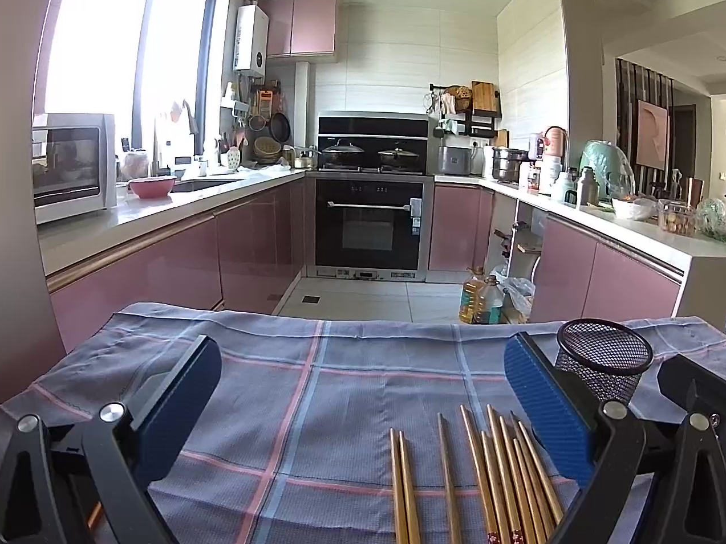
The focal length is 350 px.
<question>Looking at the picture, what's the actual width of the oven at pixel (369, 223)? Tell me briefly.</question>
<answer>From the image, the width of the oven at pixel (369, 223) is estimated at 0.87 m.</answer>
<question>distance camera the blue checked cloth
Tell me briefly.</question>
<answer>From the lens, the blue checked cloth is about 0.19 m away.</answer>
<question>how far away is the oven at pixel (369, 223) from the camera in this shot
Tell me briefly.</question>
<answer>Seen from the camera, the oven at pixel (369, 223) lies at a depth of 2.48 m.</answer>
